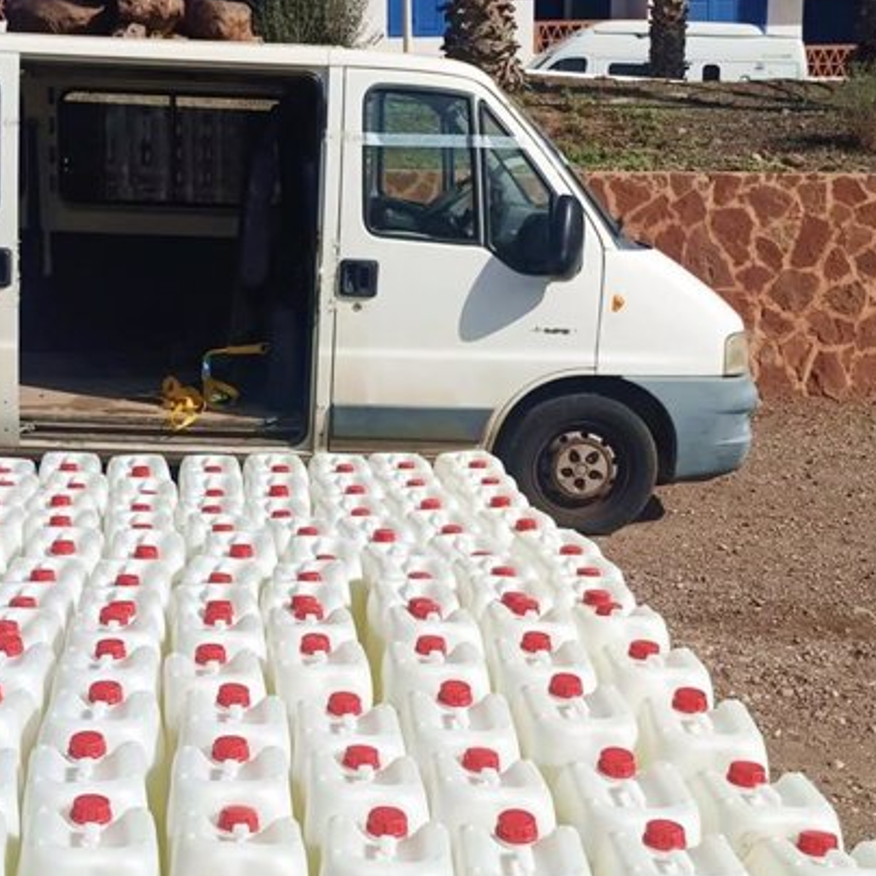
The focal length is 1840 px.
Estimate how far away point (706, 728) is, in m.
4.184
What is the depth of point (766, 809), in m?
3.754
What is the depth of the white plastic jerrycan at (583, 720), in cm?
417.2
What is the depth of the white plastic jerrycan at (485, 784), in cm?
372.1
